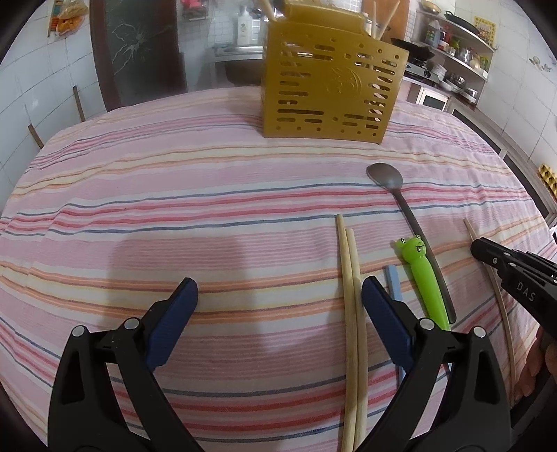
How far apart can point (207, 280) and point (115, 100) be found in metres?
1.710

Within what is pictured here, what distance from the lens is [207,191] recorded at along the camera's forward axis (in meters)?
0.162

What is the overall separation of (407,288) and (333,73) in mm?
199

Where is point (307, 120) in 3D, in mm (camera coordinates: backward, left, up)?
(-213, -31, 109)

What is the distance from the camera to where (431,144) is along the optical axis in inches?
9.95

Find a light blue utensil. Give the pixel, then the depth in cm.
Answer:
[393, 281], 12.1 cm

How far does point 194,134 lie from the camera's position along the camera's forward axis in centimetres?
21.4

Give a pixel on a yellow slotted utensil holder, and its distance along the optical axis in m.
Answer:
(330, 80), 0.176 m

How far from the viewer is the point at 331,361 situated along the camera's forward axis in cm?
9.4

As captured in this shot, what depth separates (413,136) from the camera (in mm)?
258

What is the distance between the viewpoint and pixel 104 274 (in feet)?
0.359

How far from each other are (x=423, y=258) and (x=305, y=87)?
0.604 feet

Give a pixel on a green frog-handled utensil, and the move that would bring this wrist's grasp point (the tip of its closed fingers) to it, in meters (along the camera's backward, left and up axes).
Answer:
[425, 281], offset (0.016, -0.098, -0.005)

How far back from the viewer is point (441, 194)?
0.182m

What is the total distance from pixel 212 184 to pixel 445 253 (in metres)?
0.203

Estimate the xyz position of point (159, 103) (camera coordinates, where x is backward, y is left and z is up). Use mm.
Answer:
(-280, 199, 197)

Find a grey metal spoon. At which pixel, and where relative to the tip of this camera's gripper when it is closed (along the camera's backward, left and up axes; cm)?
(386, 177), offset (-5.3, -10.3, 7.6)

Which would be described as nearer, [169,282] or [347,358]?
[347,358]

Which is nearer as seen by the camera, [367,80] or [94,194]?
[94,194]

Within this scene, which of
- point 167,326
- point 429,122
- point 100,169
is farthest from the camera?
point 429,122

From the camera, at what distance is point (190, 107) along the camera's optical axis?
26.2cm
